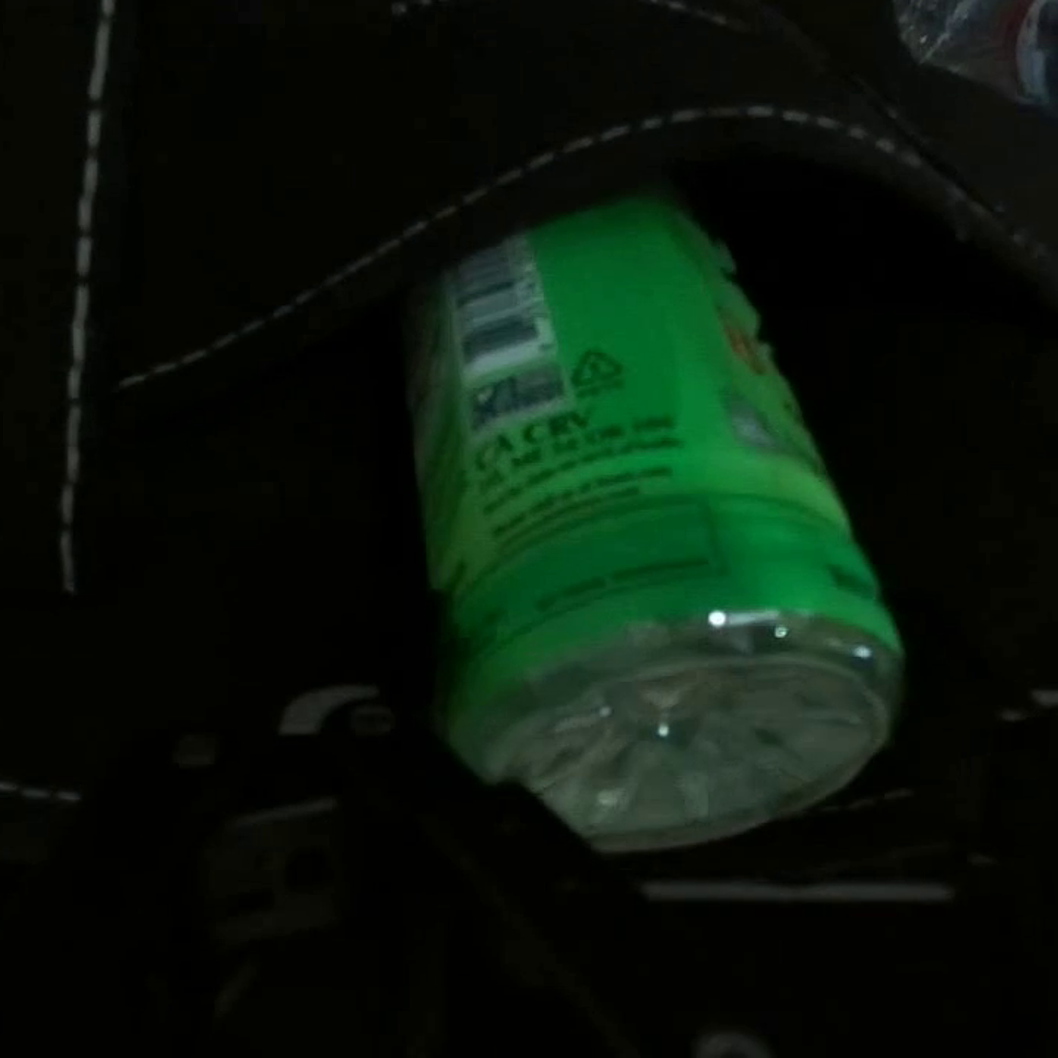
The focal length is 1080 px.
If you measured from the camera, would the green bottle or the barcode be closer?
the green bottle
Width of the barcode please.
15 millimetres
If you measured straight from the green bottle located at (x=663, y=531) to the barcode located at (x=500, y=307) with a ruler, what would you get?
56 millimetres
